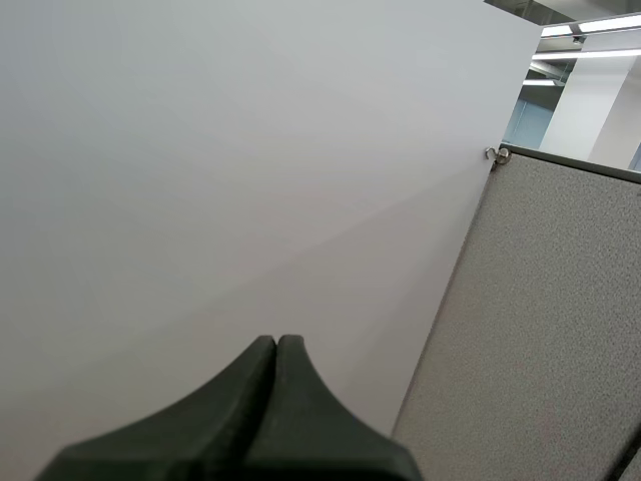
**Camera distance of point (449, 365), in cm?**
55.9 cm

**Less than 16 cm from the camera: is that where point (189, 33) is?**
no

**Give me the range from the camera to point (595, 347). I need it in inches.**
15.0 in

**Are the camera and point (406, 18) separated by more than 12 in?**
yes

